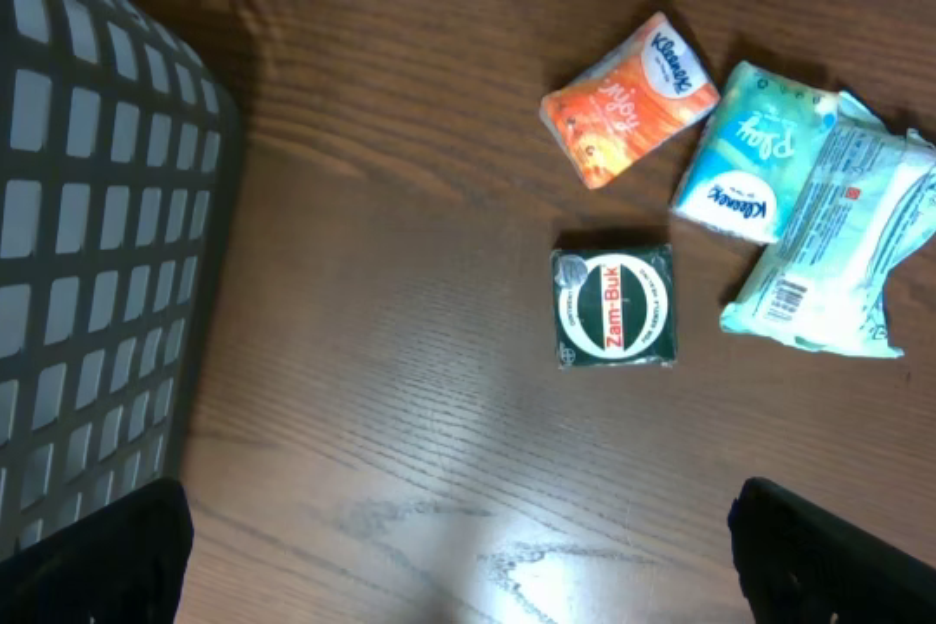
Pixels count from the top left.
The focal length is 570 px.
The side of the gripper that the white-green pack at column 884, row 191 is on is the right.
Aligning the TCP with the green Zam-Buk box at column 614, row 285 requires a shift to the right.
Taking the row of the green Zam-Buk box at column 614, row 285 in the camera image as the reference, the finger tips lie below it.
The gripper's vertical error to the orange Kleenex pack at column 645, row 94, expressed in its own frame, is 4.8 cm up.
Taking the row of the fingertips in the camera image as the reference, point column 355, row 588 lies below it.
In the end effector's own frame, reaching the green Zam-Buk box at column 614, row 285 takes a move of 8.2 cm right, 4.4 cm down and 19.9 cm forward.
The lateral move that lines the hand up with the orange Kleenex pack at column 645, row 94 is 9.1 cm right.
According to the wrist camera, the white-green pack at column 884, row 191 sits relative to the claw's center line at 1.0 cm up.
